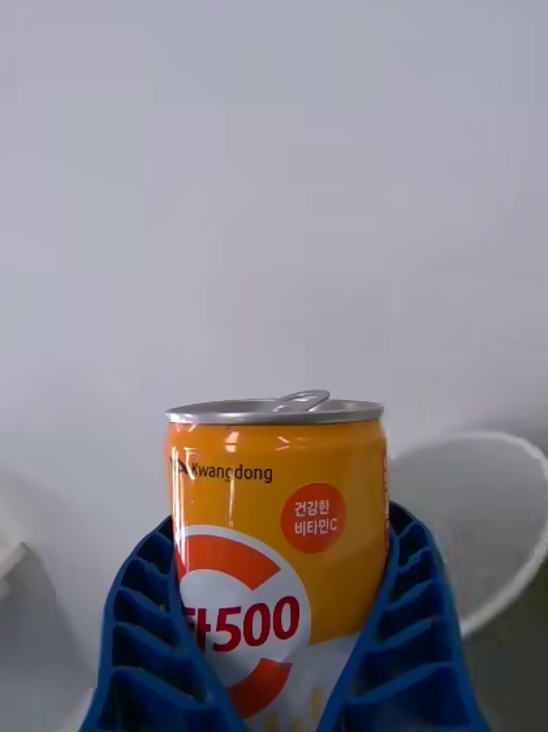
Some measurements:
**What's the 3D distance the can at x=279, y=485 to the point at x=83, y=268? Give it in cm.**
~42.6 cm

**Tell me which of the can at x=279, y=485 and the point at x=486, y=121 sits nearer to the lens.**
The can at x=279, y=485 sits closer.

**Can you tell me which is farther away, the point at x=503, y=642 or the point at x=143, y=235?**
The point at x=143, y=235 is further.

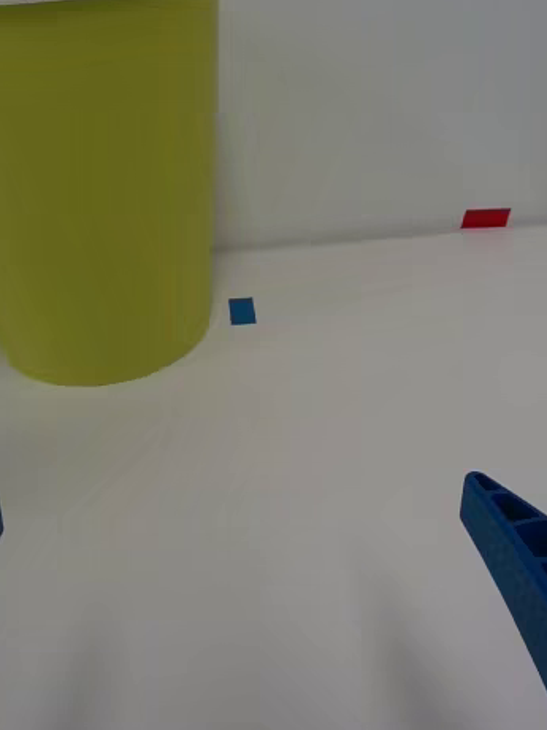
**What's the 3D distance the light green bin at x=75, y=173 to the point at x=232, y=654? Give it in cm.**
~23.8 cm

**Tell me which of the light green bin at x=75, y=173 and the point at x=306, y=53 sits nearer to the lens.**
The light green bin at x=75, y=173 sits closer.

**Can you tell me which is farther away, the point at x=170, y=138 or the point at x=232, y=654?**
The point at x=170, y=138 is further.

